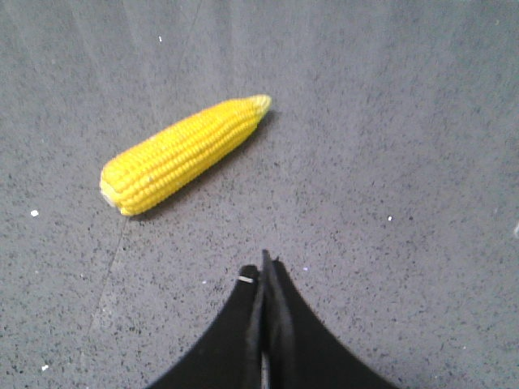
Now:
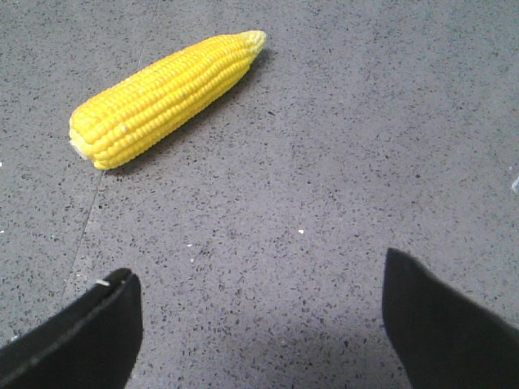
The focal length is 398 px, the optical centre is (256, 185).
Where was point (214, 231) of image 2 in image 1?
[226, 269]
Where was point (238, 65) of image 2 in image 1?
[247, 124]
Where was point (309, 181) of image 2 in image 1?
[312, 224]
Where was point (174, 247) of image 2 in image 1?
[191, 284]
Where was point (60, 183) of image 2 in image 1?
[89, 228]
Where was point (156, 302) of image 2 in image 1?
[174, 334]
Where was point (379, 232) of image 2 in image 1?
[377, 269]
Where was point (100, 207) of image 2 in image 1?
[124, 248]
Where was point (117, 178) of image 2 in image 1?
[140, 223]
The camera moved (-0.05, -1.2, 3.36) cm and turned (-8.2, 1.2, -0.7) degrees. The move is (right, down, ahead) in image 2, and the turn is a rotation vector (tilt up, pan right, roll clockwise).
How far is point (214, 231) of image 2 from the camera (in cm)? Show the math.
Match in image 1: (226, 269)
Lens distortion: small
Without the rotation = (226, 269) rotated by (8.2, -1.2, 0.7) degrees = (218, 211)
Parallax in y = 211 - 231 = -20 px
Pixels from centre = 211 - 185 = 26 px
Depth = (focal length * move down - pixels from centre * move ahead) / parallax = (398 * (-1.2) - 26 * 3.36) / (-20) = (-477.6 - 87.36) / (-20) = -564.96 / (-20) = 28.2 cm
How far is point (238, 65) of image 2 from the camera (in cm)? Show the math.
Match in image 1: (247, 124)
Lens distortion: small
Without the rotation = (247, 124) rotated by (8.2, -1.2, 0.7) degrees = (239, 64)
Parallax in x = 239 - 238 = 1 px, too small to triangulate
Depth ≈ 32.4 cm
